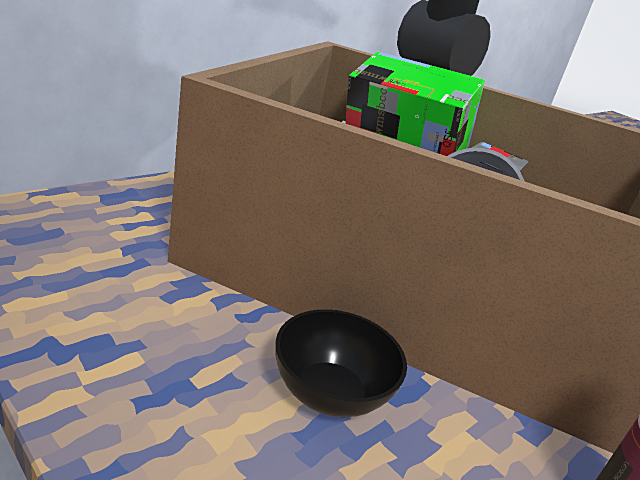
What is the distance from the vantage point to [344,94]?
680mm

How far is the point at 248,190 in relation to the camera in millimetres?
442

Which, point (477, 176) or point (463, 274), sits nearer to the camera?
point (477, 176)

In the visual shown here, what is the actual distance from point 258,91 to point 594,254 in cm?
32.3

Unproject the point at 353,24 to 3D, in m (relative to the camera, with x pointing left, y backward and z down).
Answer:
(-0.060, -0.999, -0.387)

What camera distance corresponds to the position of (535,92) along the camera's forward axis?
160.0cm

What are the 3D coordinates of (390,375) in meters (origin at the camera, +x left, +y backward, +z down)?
(-0.051, -0.402, 0.098)

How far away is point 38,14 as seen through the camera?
2.151 feet

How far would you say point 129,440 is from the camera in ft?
1.107

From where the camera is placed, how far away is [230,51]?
2.806 ft

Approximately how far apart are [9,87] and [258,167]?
428mm

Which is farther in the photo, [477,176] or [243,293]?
[243,293]

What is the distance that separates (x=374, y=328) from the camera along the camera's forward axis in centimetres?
42.2

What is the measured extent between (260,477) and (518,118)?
469 mm

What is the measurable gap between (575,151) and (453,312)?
0.988 feet

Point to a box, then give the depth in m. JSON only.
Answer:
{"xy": [414, 103], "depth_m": 0.539}

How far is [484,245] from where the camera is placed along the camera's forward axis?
0.384 meters

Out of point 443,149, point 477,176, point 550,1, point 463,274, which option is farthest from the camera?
point 550,1
